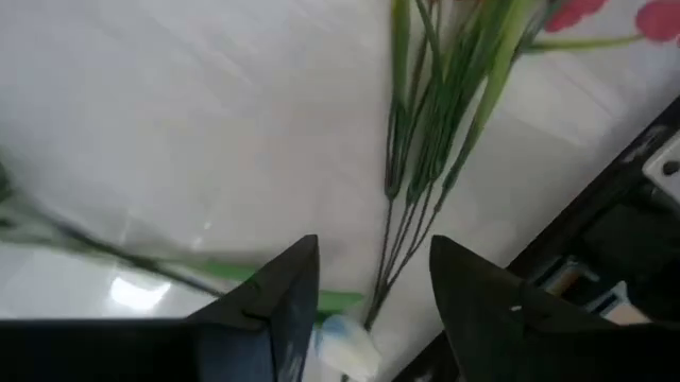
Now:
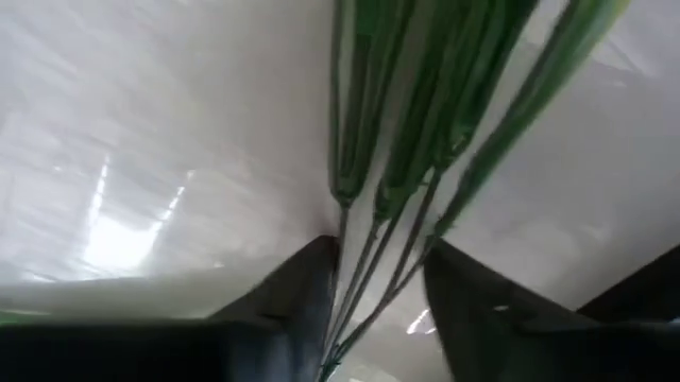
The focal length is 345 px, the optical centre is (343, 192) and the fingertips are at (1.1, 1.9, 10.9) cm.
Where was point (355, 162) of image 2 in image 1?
[394, 181]
